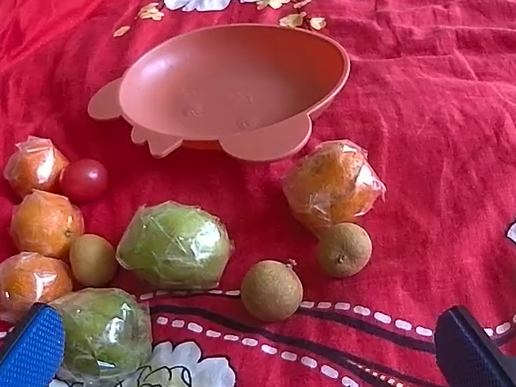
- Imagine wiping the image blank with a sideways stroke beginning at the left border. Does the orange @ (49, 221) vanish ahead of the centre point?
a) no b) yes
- b) yes
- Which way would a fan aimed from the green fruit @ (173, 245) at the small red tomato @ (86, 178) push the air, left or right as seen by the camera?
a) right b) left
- b) left
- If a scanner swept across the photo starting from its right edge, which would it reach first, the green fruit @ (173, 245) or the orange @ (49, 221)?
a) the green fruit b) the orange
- a) the green fruit
